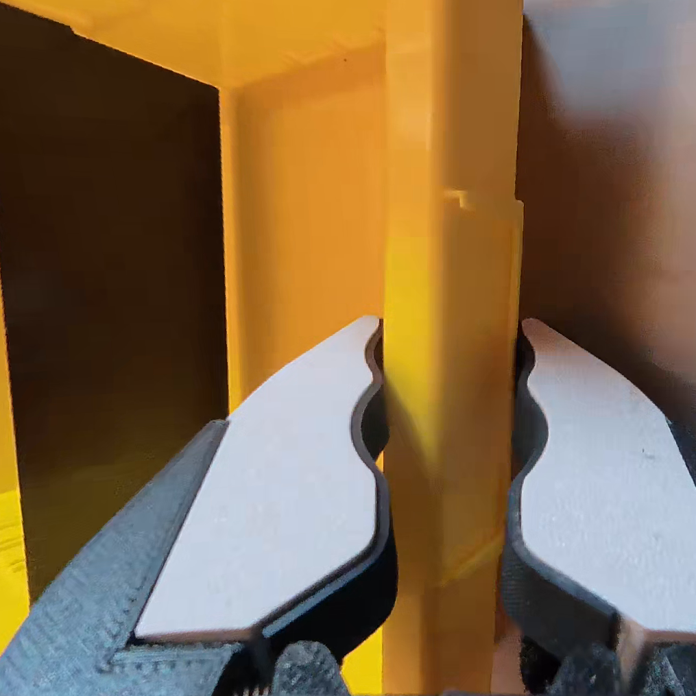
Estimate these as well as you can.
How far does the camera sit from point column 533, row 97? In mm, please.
about 136 mm
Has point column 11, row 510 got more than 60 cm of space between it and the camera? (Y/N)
N
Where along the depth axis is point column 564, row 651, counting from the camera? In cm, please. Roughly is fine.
about 7 cm
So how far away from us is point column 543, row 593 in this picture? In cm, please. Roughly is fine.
about 7 cm
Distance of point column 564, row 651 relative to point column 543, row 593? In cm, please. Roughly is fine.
about 1 cm
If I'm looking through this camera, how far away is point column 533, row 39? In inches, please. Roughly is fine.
about 5 in
